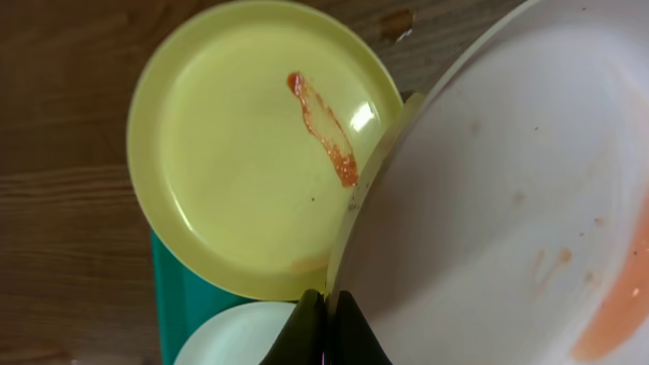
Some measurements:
What's the distance from my viewpoint to the turquoise tray seen at (173,303)? I need it in cm. Number only. Answer: 26.4
What's the distance from my viewpoint to the white plate seen at (498,206)? I need it in cm. Number only. Answer: 9.9
What's the distance from my viewpoint to the pale yellow-green plate seen at (241,172)? I need it in cm. Number only. Answer: 24.7
What's the distance from my viewpoint to the spot at (477,135)? I need it in cm. Number only. Answer: 9.2
What's the distance from my viewpoint to the spot at (111,205)? I need it in cm. Number only. Answer: 27.5
What's the distance from my viewpoint to the spot at (301,192)? I need it in cm. Number only. Answer: 23.7
How far is the white plate seen at (498,206) located from the spot at (84,139)? I need it in cm. Number only. Answer: 30.1
Between the spot at (537,150) and the spot at (84,139), which is further from where the shot was taken? Answer: spot at (84,139)
